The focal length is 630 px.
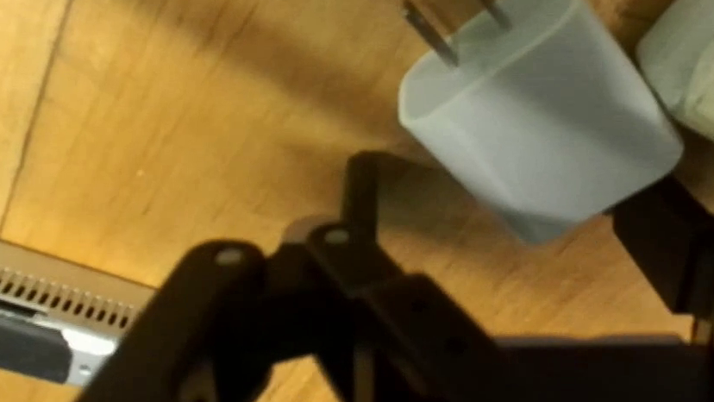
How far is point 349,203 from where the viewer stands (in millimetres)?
138

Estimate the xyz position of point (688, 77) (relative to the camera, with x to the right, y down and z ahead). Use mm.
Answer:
(61, -23, 112)

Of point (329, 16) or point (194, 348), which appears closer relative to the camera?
point (194, 348)

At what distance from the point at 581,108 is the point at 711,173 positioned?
0.201ft

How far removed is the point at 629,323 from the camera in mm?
192

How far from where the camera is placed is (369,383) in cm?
10.4

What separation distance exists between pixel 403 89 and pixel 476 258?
0.064 meters

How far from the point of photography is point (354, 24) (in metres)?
0.136

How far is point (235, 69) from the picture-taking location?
0.475 ft

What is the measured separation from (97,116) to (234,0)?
0.047 meters

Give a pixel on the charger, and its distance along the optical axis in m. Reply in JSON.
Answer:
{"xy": [551, 110], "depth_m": 0.117}

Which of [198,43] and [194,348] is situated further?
[198,43]

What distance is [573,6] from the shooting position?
10.8 cm

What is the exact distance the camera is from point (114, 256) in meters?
0.186

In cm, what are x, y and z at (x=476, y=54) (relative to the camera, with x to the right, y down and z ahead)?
(2.3, -2.9, 12.2)

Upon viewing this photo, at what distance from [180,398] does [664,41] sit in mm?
107

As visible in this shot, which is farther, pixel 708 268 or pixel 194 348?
pixel 708 268

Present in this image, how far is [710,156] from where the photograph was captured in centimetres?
15.1
